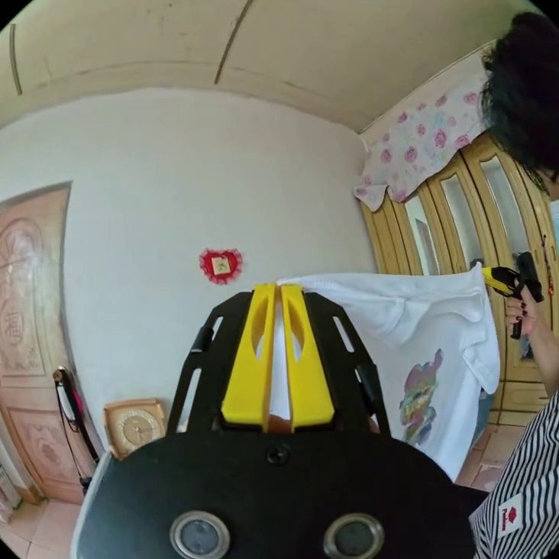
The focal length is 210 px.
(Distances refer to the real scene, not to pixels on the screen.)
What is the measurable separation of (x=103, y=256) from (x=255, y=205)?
1.37 m

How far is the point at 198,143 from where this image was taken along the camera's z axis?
1.77 meters

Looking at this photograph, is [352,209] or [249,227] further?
[352,209]

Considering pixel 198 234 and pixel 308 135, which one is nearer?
pixel 198 234

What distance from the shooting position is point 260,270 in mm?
1846

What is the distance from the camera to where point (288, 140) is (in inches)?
89.81

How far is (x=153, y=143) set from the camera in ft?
5.17

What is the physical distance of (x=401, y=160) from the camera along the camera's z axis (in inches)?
85.88

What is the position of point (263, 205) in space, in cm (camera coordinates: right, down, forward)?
(-14.7, -69.7, 197.3)

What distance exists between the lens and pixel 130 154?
4.817ft

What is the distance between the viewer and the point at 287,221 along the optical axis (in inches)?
81.09

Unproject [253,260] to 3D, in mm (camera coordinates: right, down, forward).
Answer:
(-219, -162, 1836)

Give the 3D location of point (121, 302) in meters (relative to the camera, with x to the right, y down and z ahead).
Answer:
(-1.163, 0.157, 1.330)

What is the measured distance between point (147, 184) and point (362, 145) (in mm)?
3148

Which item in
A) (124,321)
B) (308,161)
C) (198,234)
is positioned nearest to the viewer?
(124,321)

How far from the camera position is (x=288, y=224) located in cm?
205.9

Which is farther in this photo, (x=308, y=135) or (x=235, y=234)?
(x=308, y=135)

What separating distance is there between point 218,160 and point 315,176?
1.11 meters

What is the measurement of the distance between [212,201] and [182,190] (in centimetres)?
27.8

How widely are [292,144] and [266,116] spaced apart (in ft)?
1.66

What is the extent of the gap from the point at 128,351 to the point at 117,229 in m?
0.94

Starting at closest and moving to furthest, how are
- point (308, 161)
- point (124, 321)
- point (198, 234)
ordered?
1. point (124, 321)
2. point (198, 234)
3. point (308, 161)

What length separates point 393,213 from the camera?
2339 mm
